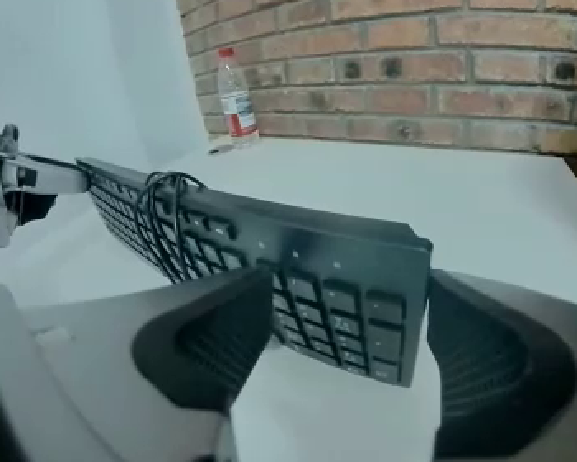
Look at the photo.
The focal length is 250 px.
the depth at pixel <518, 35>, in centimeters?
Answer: 18.5 cm
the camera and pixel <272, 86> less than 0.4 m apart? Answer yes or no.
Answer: no
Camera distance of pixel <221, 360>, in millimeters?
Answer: 83 mm
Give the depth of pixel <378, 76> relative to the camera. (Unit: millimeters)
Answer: 355 mm
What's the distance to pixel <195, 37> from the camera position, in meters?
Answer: 0.541 m
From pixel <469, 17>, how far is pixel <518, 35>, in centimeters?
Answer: 8.2 cm
